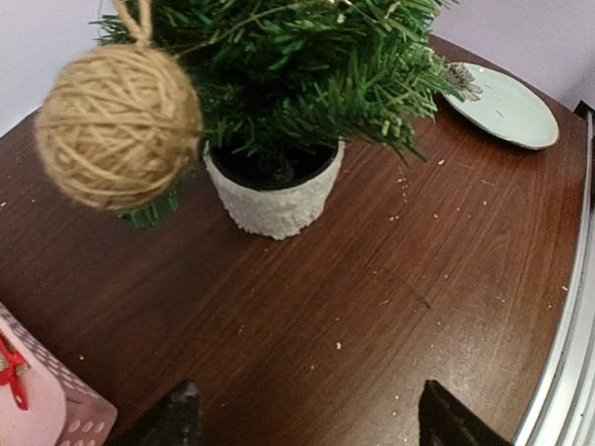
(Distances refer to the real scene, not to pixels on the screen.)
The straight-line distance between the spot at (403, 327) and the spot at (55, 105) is 9 in.
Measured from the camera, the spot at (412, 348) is 8 in away.
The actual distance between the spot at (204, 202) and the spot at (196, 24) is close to 8 in.
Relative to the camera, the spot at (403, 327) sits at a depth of 9 in.
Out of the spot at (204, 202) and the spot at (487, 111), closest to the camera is the spot at (204, 202).
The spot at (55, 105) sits 3 in from the camera.
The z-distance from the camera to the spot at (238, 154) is 9 in.
